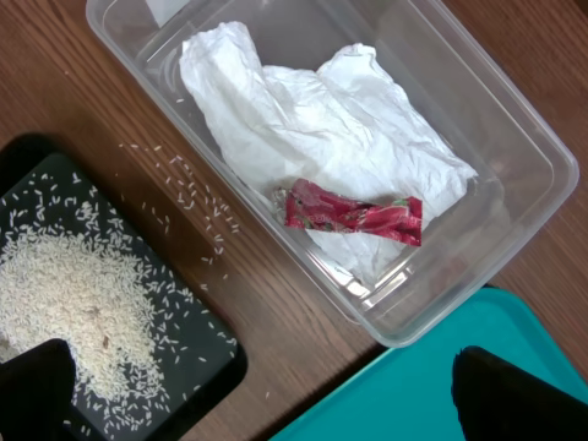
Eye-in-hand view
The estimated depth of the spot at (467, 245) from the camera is 37.3 cm.
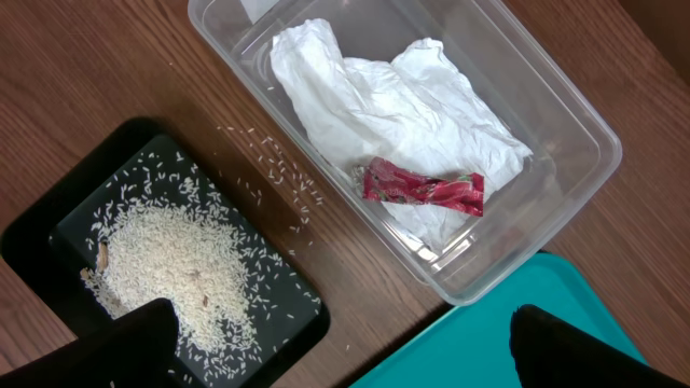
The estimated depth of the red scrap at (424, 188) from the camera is 33.9 cm.
